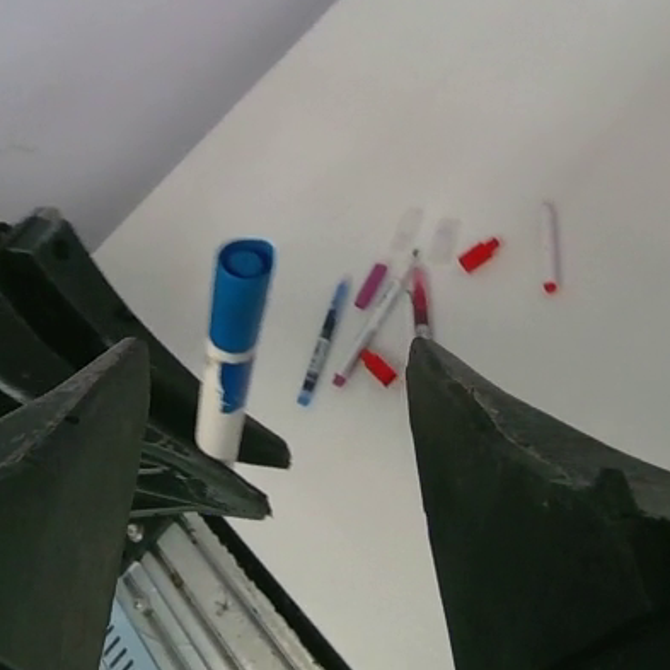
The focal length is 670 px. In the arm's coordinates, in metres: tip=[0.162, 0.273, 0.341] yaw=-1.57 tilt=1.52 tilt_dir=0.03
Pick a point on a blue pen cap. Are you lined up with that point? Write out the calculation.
Blue pen cap: pixel (242, 263)
Where the gripper would land if lowered vertically: (527, 588)
Error right in the image ≈ -0.010 m
Error up in the image ≈ 0.026 m
Image right, in the arm's axes = (cos(yaw), sin(yaw)) = (cos(-1.57), sin(-1.57)) = (0.001, -1.000)
Image up, in the arm's axes = (-sin(yaw), cos(yaw)) = (1.000, 0.001)
Move = error right × image right + error up × image up = -0.010 × (0.001, -1.000) + 0.026 × (1.000, 0.001) = (0.026, 0.010) m
Goal = tip + move = (0.162, 0.273) + (0.026, 0.010) = (0.188, 0.283) m
Distance to move = √(0.026² + 0.010²) = 0.028 m
Lined up (within 0.02 m)? 0.028 ≥ 0.02, so no
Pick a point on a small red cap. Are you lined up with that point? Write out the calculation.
Small red cap: pixel (379, 369)
Where the gripper would land if lowered vertically: (527, 588)
Error right in the image ≈ -0.077 m
Error up in the image ≈ 0.162 m
Image right, in the arm's axes = (cos(yaw), sin(yaw)) = (cos(-1.57), sin(-1.57)) = (0.001, -1.000)
Image up, in the arm's axes = (-sin(yaw), cos(yaw)) = (1.000, 0.001)
Move = error right × image right + error up × image up = -0.077 × (0.001, -1.000) + 0.162 × (1.000, 0.001) = (0.162, 0.077) m
Goal = tip + move = (0.162, 0.273) + (0.162, 0.077) = (0.324, 0.350) m
Distance to move = √(0.162² + 0.077²) = 0.179 m
Lined up (within 0.02 m)? 0.179 ≥ 0.02, so no
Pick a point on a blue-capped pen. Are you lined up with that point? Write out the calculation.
Blue-capped pen: pixel (323, 346)
Where the gripper would land if lowered vertically: (527, 588)
Error right in the image ≈ -0.125 m
Error up in the image ≈ 0.195 m
Image right, in the arm's axes = (cos(yaw), sin(yaw)) = (cos(-1.57), sin(-1.57)) = (0.001, -1.000)
Image up, in the arm's axes = (-sin(yaw), cos(yaw)) = (1.000, 0.001)
Move = error right × image right + error up × image up = -0.125 × (0.001, -1.000) + 0.195 × (1.000, 0.001) = (0.195, 0.125) m
Goal = tip + move = (0.162, 0.273) + (0.195, 0.125) = (0.357, 0.398) m
Distance to move = √(0.195² + 0.125²) = 0.232 m
Lined up (within 0.02 m)? 0.232 ≥ 0.02, so no
